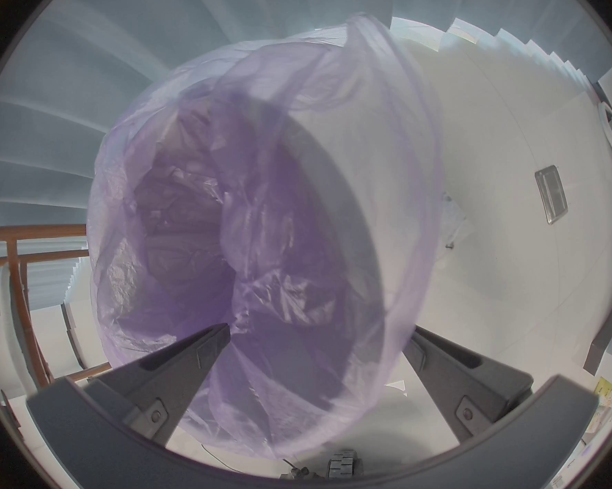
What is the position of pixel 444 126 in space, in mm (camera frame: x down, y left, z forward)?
(-213, -249, 230)

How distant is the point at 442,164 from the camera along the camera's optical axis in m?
0.237

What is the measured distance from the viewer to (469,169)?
224 millimetres

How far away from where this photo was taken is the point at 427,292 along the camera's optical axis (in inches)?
9.95

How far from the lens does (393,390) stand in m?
0.266

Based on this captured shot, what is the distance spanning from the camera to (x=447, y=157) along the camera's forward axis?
0.769ft

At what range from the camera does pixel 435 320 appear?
0.249m

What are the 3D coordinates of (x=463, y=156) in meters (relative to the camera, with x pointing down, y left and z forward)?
(-0.156, -0.279, 0.226)

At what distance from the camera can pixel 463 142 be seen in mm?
223

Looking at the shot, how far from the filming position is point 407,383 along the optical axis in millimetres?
260

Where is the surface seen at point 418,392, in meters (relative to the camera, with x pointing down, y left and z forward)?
(0.300, -0.221, 0.254)

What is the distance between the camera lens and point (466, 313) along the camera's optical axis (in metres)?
0.234
